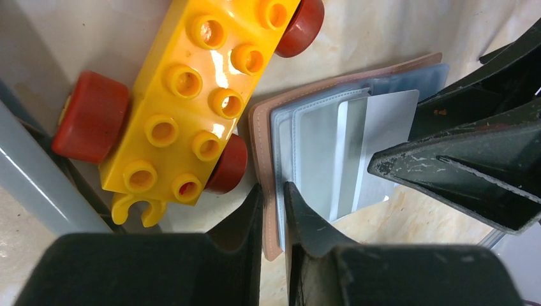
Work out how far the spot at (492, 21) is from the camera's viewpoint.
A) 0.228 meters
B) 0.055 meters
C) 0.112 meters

A)

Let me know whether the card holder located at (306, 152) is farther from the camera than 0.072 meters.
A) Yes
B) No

A)

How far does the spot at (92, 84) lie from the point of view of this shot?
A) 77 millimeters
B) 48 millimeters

A)

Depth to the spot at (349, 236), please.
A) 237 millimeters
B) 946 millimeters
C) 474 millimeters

A)

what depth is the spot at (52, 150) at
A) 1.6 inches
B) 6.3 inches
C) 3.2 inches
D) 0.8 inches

C)

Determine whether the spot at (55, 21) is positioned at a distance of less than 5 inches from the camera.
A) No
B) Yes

B)

